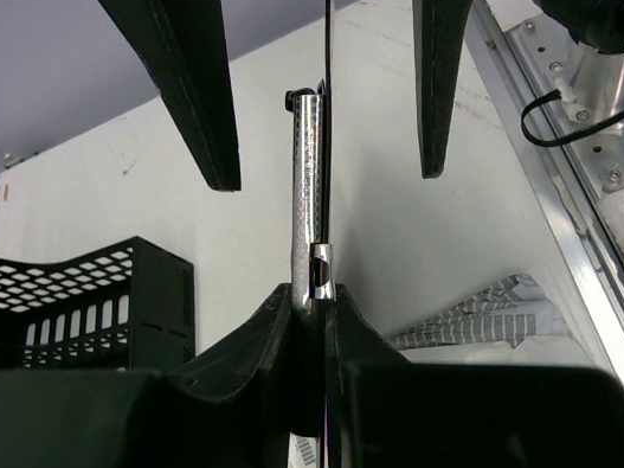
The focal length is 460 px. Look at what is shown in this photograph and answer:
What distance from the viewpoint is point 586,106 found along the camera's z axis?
1.254 ft

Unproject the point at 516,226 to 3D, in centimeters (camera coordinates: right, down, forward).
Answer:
(17.5, -0.6, 38.9)

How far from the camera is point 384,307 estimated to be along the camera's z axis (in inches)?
15.99

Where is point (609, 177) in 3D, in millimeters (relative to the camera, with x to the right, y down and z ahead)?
(241, -46, 365)

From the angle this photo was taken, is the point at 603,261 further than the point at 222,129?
Yes

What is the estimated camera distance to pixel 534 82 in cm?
42.7

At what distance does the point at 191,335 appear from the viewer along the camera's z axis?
46.7 cm

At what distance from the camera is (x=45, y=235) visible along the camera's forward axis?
2.067ft

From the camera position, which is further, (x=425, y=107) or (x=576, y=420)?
(x=425, y=107)

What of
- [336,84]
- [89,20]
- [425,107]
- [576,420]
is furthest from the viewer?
[89,20]

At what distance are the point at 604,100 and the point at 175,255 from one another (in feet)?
1.37

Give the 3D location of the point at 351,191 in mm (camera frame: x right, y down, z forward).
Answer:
(40, -43, 467)

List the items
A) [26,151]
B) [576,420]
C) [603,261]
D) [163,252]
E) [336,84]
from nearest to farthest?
[576,420]
[603,261]
[163,252]
[336,84]
[26,151]

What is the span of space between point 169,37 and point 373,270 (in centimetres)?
34.5

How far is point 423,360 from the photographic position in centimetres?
36.6

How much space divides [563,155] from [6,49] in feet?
2.18

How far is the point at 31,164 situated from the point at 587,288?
0.75 m

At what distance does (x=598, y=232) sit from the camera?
14.40 inches

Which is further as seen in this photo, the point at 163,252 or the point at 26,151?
the point at 26,151

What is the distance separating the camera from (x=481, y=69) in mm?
466

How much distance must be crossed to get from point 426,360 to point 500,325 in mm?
64

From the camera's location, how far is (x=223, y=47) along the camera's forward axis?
0.404 ft

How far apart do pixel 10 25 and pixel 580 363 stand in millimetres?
707
